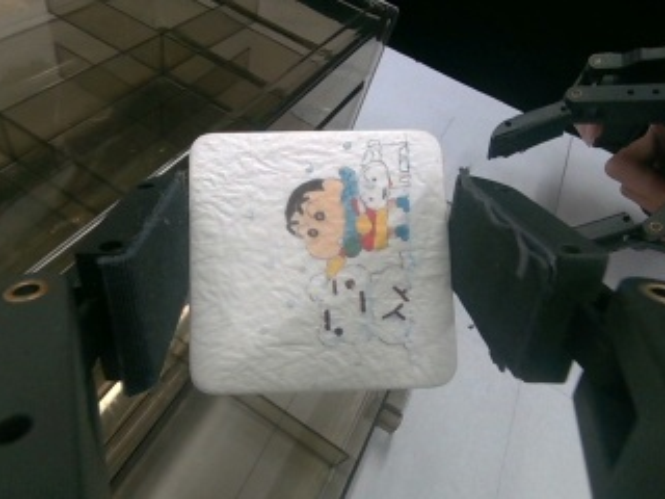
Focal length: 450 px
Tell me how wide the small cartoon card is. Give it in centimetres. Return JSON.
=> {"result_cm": 5.4}
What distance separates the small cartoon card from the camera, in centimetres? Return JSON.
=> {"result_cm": 9.2}
